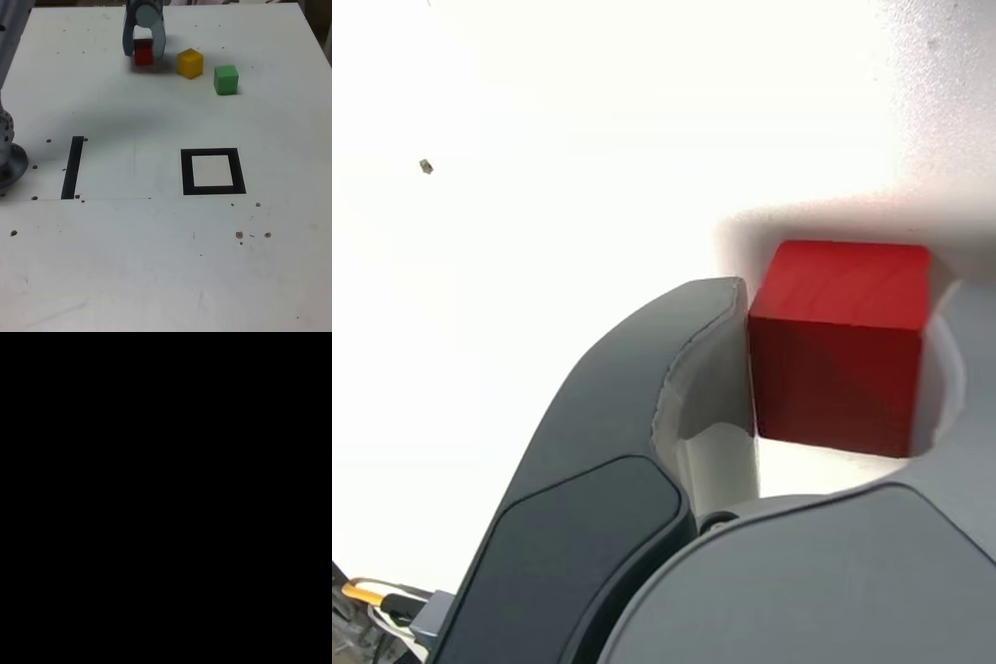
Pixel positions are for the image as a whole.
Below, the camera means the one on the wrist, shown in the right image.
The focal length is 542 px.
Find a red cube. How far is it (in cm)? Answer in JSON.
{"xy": [838, 340], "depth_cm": 11.4}
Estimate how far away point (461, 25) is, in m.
0.14
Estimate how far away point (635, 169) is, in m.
0.15
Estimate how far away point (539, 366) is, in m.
0.22
